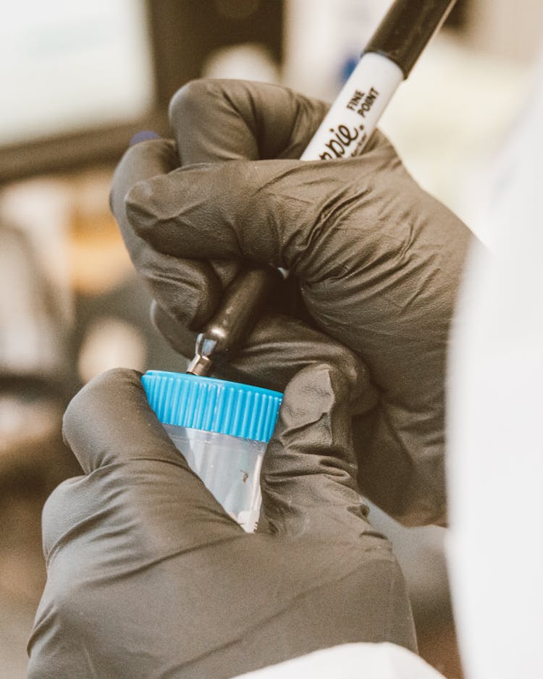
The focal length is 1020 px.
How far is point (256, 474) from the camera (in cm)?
25.5
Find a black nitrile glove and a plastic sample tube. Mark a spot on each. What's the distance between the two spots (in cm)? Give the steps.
Black nitrile glove: at (325, 250), depth ≈ 26.9 cm
Plastic sample tube: at (218, 434), depth ≈ 24.9 cm
Difference across the image ≈ 5.4 cm
Depth difference = 26.9 − 24.9 = 2.0 cm
Distance = √(difference across the image² + depth difference²) = √(5.4² + 2.0²) = 5.8 cm
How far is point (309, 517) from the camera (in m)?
0.241
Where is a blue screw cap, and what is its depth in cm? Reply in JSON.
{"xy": [212, 405], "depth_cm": 23.9}
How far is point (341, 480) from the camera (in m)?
0.249
